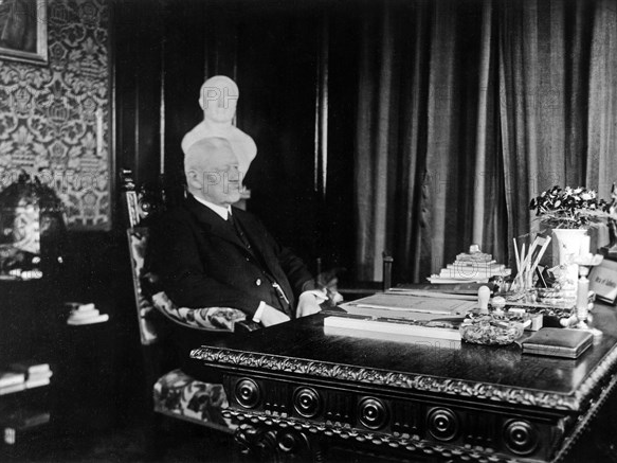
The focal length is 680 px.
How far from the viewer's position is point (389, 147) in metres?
3.72

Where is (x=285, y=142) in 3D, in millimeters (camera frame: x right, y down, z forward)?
(-142, -542, 4140)

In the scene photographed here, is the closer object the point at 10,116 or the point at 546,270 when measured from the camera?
the point at 546,270

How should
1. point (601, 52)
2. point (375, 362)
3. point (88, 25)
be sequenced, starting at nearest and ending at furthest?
point (375, 362)
point (601, 52)
point (88, 25)

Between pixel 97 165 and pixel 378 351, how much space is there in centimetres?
230

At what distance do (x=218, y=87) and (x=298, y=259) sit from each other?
3.62ft

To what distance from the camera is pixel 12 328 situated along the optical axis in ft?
10.3

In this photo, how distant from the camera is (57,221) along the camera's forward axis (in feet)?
11.0

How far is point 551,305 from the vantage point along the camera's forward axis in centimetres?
212

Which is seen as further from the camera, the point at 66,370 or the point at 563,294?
the point at 66,370

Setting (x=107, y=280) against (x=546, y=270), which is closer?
(x=546, y=270)

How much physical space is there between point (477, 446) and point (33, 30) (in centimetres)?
283

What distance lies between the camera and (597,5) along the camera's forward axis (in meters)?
2.89

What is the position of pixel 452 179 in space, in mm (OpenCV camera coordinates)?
(730, -263, 3449)

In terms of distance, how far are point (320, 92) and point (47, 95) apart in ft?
4.98

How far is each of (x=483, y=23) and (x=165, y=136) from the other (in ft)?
5.86

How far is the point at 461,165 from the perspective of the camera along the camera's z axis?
11.2 feet

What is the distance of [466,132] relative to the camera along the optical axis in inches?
132

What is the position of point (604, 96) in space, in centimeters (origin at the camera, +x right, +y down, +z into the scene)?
(126, -57, 290)

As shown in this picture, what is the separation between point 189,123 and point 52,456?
1864 mm

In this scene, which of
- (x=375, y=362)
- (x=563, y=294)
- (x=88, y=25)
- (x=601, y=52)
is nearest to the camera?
(x=375, y=362)

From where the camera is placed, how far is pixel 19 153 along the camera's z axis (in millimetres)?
3286

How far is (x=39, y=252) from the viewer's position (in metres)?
3.24
